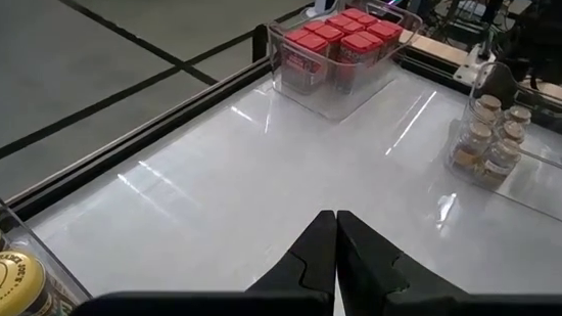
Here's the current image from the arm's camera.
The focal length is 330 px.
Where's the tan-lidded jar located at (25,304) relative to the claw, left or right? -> Left, no doubt.
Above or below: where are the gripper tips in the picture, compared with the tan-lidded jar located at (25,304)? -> In the picture, the gripper tips are above the tan-lidded jar located at (25,304).
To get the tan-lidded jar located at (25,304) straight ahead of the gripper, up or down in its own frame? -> It's down.
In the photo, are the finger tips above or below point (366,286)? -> The finger tips appear above point (366,286) in the photo.
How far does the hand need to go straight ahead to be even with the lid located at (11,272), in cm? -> Close to 7.8 cm.
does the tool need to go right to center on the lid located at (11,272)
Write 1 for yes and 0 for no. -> 0
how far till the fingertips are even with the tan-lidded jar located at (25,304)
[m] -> Close to 0.069 m.
